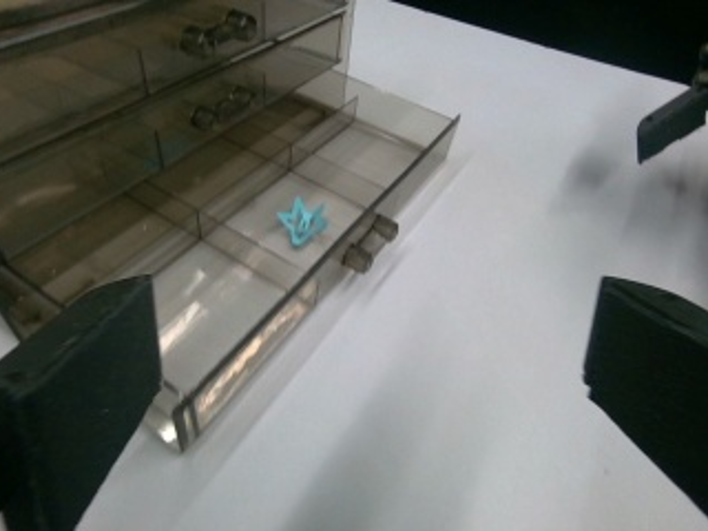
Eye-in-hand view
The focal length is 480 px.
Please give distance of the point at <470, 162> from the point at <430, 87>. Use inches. Close to 3.8 inches.
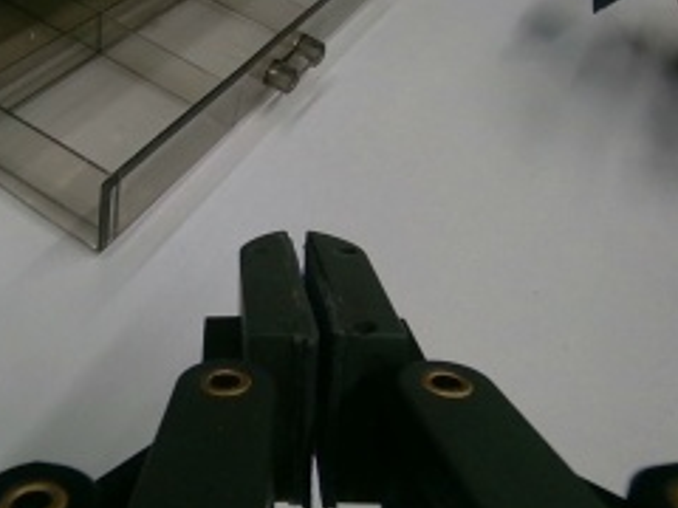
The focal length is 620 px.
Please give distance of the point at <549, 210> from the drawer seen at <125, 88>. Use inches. Close to 6.9 inches.
